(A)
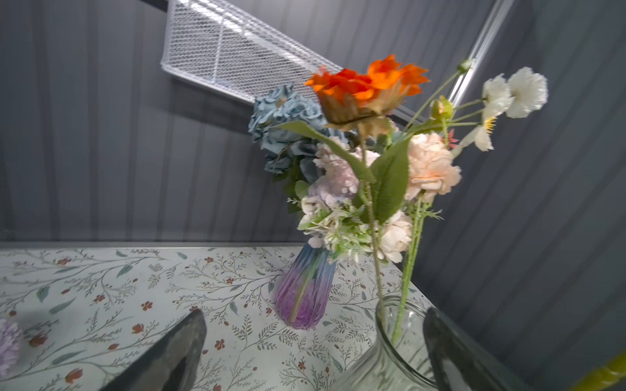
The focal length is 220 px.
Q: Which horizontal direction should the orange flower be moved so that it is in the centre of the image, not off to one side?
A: Right
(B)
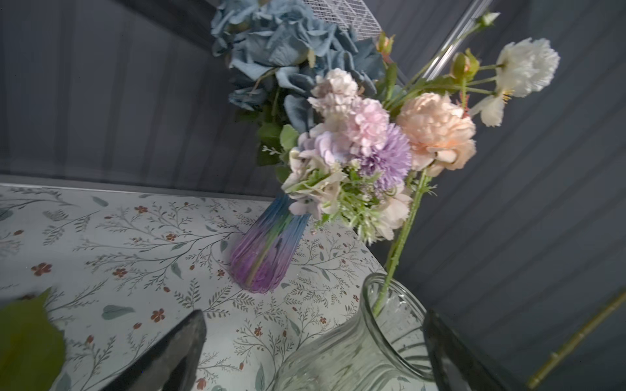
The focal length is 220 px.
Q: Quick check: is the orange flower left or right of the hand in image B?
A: Left
